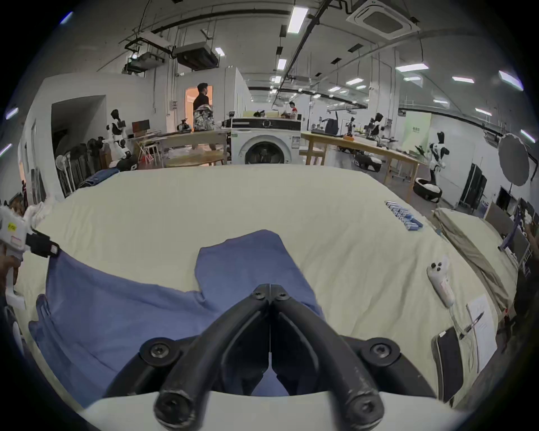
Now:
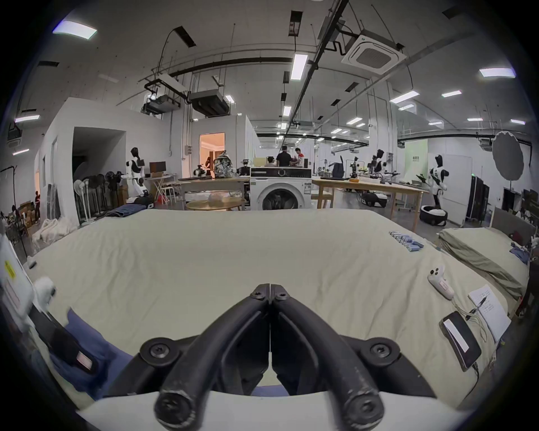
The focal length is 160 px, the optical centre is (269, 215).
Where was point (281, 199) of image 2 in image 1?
[267, 153]
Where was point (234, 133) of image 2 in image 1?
[223, 86]
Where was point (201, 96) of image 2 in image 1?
[187, 49]
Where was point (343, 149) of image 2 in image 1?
[340, 108]
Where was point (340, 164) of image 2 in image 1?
[335, 121]
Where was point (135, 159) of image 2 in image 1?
[115, 121]
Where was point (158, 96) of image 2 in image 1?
[140, 55]
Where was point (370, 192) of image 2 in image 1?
[365, 155]
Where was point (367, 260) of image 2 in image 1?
[357, 235]
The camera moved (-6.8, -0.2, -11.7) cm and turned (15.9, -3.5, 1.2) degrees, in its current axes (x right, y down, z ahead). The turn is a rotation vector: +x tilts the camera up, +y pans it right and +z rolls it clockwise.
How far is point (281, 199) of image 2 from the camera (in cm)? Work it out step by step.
Match in image 1: (267, 153)
Lens distortion: small
Without the rotation = (267, 153) rotated by (-15.9, 3.5, -1.2) degrees = (276, 200)
Parallax in x = 276 - 281 = -5 px, too small to triangulate
Depth by eye ≈ 153.6 cm
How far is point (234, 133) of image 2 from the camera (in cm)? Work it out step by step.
Match in image 1: (223, 86)
Lens distortion: too large to triangulate
Depth by eye ≈ 573.0 cm
